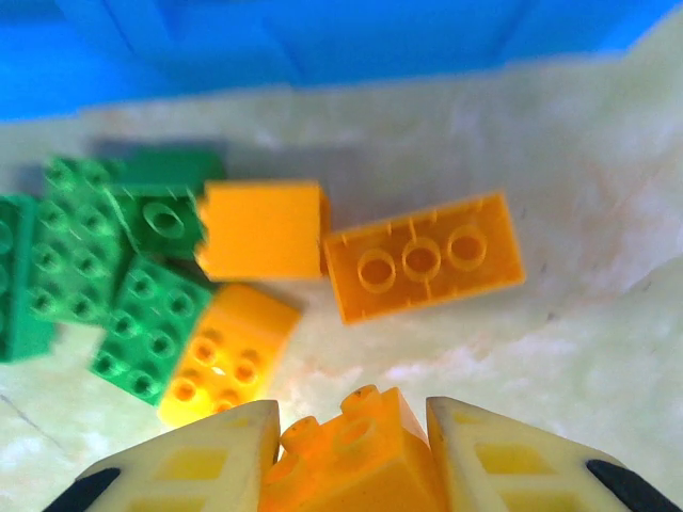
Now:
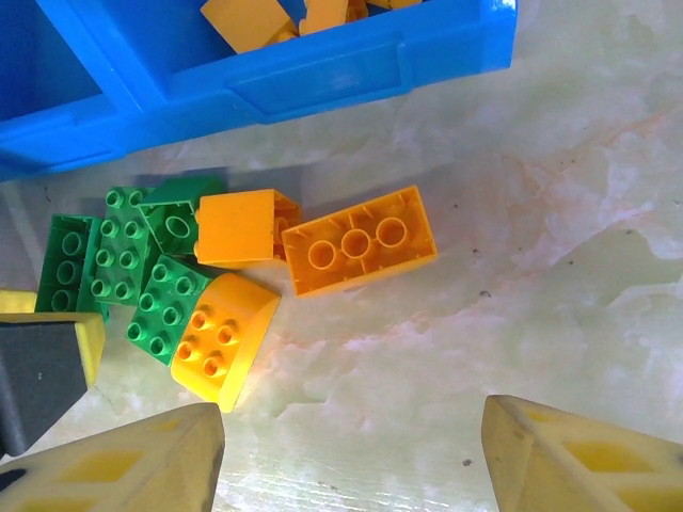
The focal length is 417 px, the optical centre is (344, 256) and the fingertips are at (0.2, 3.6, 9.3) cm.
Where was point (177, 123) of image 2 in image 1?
[174, 75]
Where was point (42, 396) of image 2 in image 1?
out of view
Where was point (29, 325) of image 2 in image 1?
out of view
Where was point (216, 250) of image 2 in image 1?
[235, 260]
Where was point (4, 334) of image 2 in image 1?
out of view
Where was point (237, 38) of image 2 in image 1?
out of view
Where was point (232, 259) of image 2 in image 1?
[258, 274]
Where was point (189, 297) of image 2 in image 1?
[187, 318]
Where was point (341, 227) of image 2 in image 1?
[401, 237]
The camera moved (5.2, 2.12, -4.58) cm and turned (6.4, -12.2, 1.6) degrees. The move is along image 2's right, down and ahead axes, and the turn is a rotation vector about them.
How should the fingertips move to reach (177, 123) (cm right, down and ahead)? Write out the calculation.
Same point in image 1: (174, 75)
Lens distortion: small
Corrected for the turn = (174, 75) rotated by (-6.4, 12.2, -1.6) degrees = (271, 140)
Parallax in x = 271 - 177 = 94 px
Pixels from centre = 271 - 344 = -73 px
Depth = (focal length * move right - pixels from centre * move ahead) / parallax = (417 * 5.2 - (-73) * (-4.58)) / 94 = (2168.4 - 334.34) / 94 = 1834.06 / 94 = 19.5 cm
Right of the camera = (x - centre x) * depth / focal length = (177 - 344) * 19.5 / 417 = -7.8 cm
Down from the camera = (y - centre y) * depth / focal length = (123 - 256) * 19.5 / 417 = -6.2 cm
From the fingertips = (right, down, depth) - fingertips = (-7.8, -6.2, 19.5) - (0.2, 3.6, 9.3) = (-8.0, -9.8, 10.2) cm
Would the fingertips close on that exact spot? no
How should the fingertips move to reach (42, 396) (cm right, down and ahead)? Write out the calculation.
Same point in image 1: out of view, so can't triangulate
Estimated depth ~ 17.8 cm
Right of the camera ~ -13.1 cm
Down from the camera ~ 6.0 cm
From the fingertips = (right, down, depth) - fingertips = (-13.1, 6.0, 17.8) - (0.2, 3.6, 9.3) = (-13.3, 2.4, 8.5) cm
Would the fingertips close on that exact spot? no
